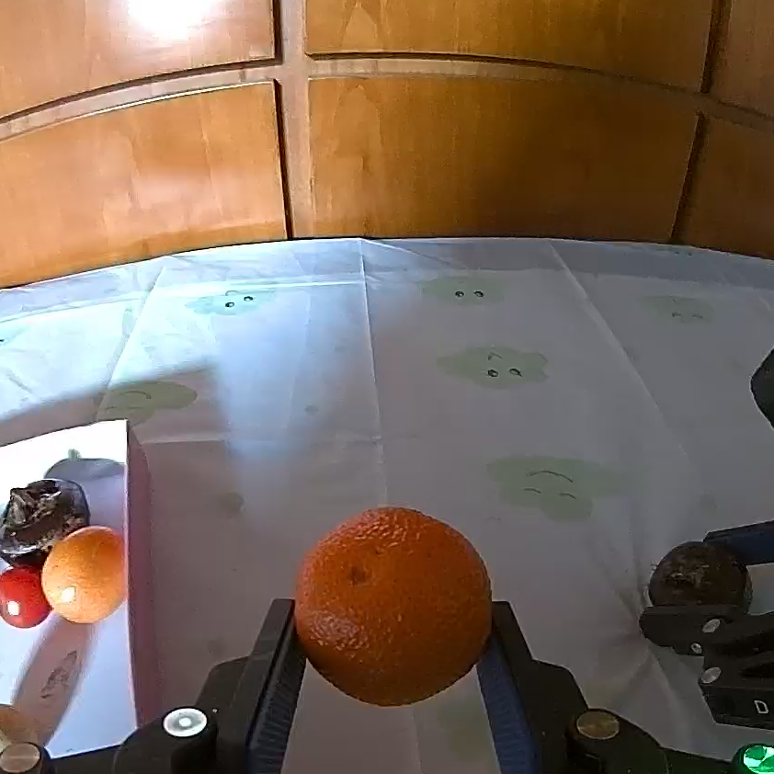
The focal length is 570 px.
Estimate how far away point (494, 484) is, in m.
0.266
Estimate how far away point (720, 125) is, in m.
0.407
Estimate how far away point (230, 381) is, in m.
0.314
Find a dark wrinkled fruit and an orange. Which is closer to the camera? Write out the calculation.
Dark wrinkled fruit: pixel (42, 512), depth ≈ 20.6 cm
Orange: pixel (394, 590), depth ≈ 9.7 cm
Compare the depths: 9.7 < 20.6
Closer to the camera: orange
